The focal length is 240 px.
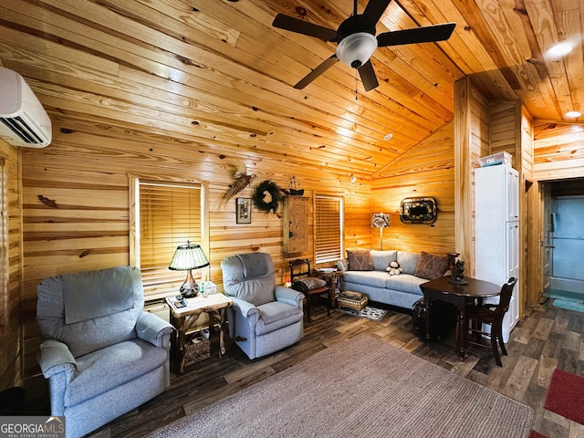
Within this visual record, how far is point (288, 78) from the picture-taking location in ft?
8.71

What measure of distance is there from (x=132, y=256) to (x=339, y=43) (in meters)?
2.95

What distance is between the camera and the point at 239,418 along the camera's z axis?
1925 millimetres

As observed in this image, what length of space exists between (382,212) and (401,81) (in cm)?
291

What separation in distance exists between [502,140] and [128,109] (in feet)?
16.4

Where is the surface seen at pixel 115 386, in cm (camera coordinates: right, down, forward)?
(-136, 129, 186)

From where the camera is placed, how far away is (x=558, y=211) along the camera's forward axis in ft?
16.8

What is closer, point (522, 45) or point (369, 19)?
point (369, 19)

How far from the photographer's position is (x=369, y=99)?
3.25 m

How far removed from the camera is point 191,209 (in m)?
3.30

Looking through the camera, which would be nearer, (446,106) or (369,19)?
(369,19)

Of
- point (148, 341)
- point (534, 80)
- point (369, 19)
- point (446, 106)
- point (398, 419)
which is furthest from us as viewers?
point (446, 106)

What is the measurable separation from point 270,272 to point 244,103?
222 cm

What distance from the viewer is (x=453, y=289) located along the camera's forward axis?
2771mm

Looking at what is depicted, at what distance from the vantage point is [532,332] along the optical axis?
10.8ft

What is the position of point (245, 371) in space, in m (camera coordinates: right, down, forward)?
(-0.48, 1.59, 2.53)

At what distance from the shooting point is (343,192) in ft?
17.0

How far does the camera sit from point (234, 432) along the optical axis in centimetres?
180

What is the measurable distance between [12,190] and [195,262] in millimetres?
1660

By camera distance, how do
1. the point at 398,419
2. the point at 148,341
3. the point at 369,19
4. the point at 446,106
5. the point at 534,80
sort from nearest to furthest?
1. the point at 369,19
2. the point at 398,419
3. the point at 148,341
4. the point at 534,80
5. the point at 446,106

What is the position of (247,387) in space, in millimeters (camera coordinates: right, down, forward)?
(-417, 1585, 2283)

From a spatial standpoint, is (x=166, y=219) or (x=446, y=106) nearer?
(x=166, y=219)

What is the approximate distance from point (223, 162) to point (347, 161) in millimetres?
2469
